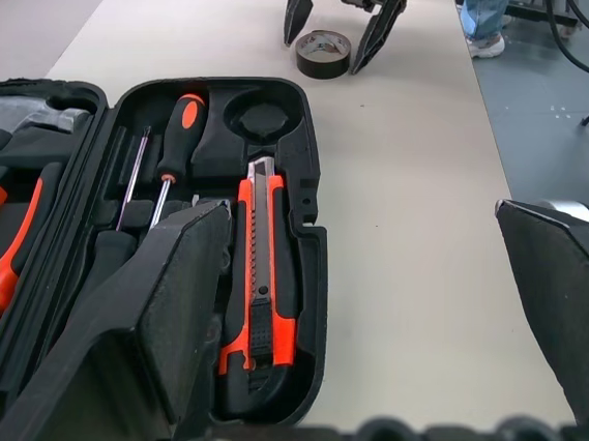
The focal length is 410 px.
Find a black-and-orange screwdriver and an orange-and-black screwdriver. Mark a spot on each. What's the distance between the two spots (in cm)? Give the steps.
Black-and-orange screwdriver: at (187, 120), depth ≈ 29.0 cm
Orange-and-black screwdriver: at (256, 360), depth ≈ 20.1 cm
Difference across the image ≈ 15.0 cm
Depth difference = 29.0 - 20.1 = 8.9 cm
Distance = sqrt(difference across the image^2 + depth difference^2) = sqrt(15.0^2 + 8.9^2) = 17.4 cm
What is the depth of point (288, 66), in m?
0.380
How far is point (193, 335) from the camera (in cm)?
7.8
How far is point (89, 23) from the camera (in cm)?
42.2
